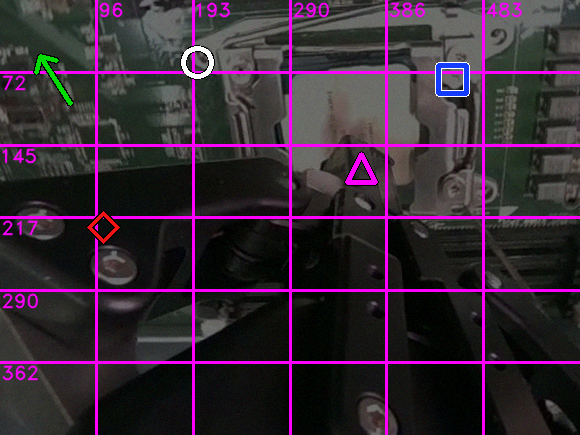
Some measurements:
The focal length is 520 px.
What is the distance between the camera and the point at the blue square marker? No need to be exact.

approx. 6 inches

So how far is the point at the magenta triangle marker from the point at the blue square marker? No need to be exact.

approx. 2 inches

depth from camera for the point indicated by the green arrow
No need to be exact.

approx. 7 inches

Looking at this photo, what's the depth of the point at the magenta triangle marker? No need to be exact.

approx. 6 inches

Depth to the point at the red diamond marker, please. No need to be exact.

approx. 3 inches

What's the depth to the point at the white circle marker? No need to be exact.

approx. 7 inches

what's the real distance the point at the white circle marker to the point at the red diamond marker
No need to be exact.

approx. 4 inches

